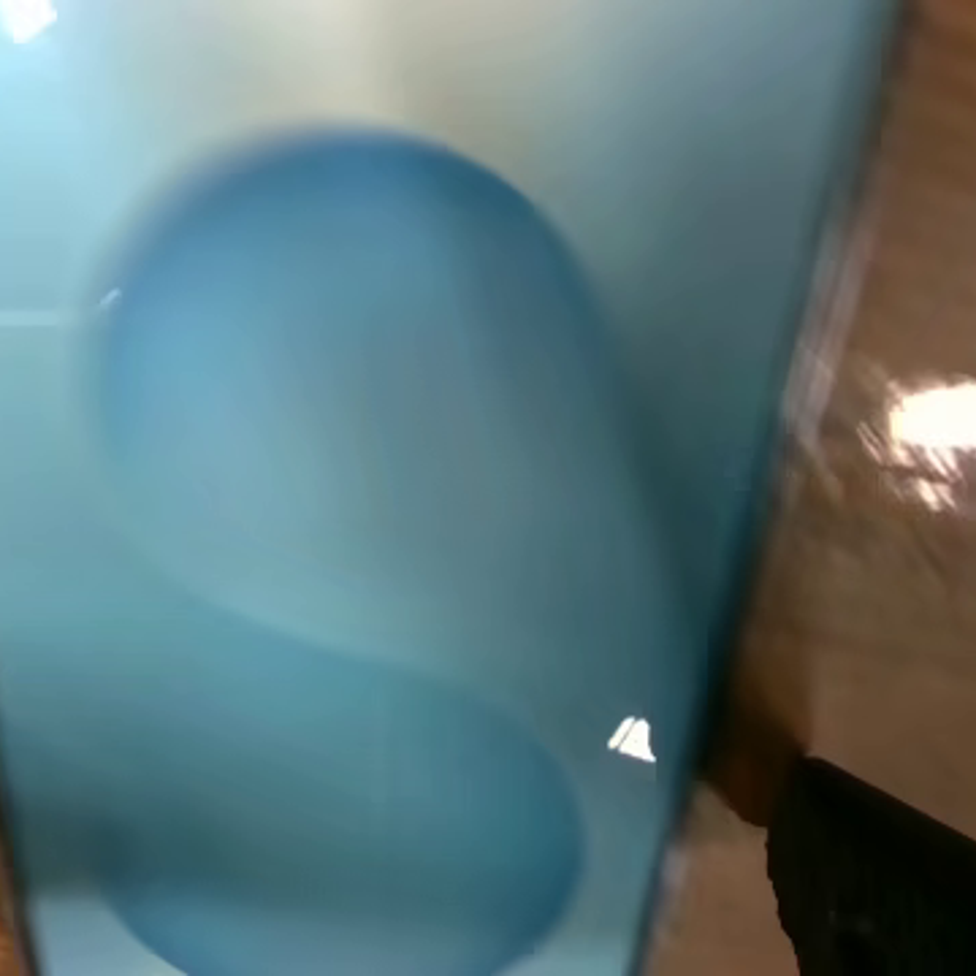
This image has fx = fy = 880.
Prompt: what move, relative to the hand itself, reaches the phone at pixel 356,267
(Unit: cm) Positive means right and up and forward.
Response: [0.1, 5.7, 0.1]

